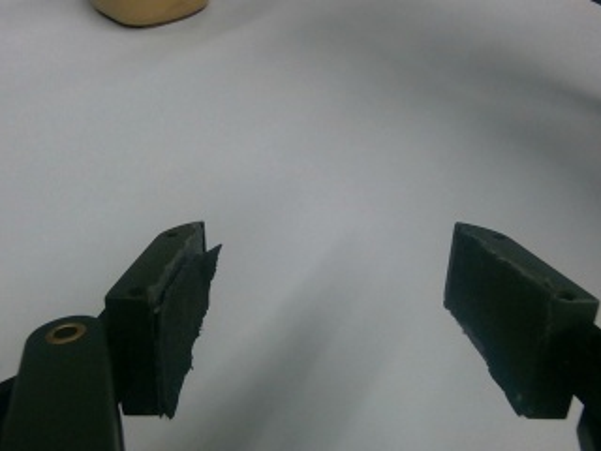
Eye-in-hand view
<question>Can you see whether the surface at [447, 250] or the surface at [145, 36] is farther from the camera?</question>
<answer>the surface at [145, 36]</answer>
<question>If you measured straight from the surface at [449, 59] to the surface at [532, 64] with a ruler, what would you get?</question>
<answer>3.2 in</answer>
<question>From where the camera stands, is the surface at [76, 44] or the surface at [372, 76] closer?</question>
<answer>the surface at [76, 44]</answer>
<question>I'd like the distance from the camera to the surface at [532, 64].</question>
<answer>13.3 in</answer>
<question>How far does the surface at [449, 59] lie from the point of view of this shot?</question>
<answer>12.4 in</answer>
